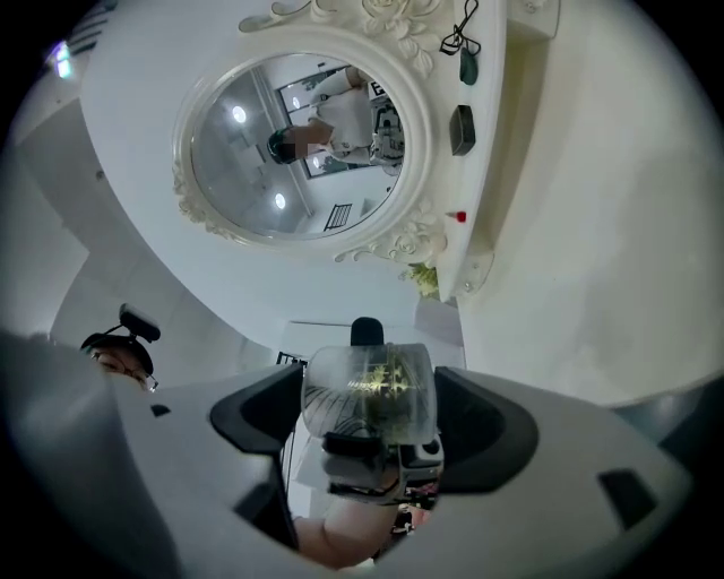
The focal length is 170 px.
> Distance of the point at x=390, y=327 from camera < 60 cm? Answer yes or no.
No
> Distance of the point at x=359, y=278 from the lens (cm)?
68.2
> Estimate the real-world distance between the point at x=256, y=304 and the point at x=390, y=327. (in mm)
975
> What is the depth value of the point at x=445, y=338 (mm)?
1009
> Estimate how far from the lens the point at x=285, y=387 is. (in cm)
8.3
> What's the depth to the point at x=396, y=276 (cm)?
63.6
